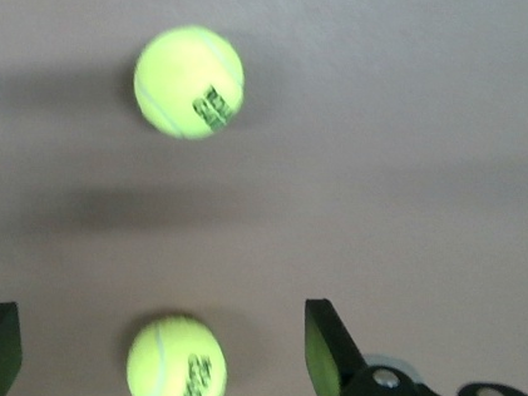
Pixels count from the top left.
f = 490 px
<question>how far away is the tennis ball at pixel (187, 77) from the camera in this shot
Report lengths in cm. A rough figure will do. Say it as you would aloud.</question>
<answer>Twenty-eight centimetres</answer>
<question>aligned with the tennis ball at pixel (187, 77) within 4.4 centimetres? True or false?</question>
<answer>False</answer>
